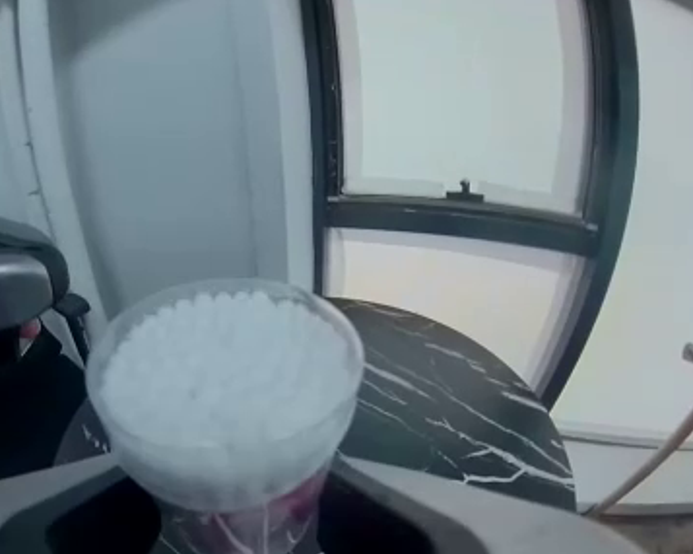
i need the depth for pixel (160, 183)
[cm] About 70.9 cm
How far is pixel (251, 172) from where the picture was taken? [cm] About 66.4 cm
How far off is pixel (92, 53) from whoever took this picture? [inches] About 22.3 in
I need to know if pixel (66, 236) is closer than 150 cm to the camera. Yes
